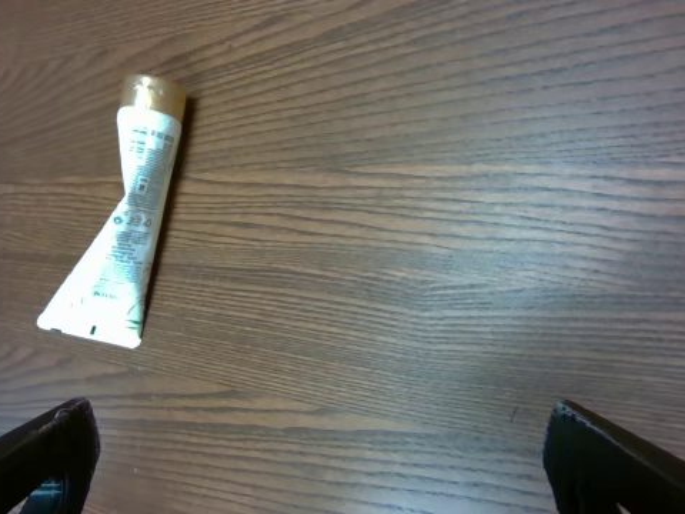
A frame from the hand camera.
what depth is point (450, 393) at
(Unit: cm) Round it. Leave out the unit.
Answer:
29
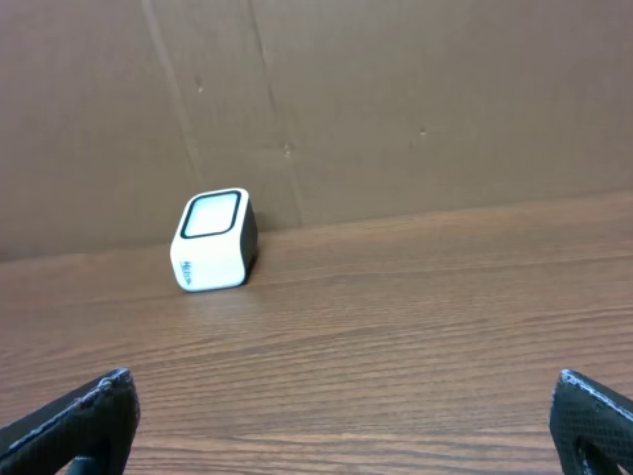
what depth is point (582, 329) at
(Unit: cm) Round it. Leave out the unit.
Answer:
35
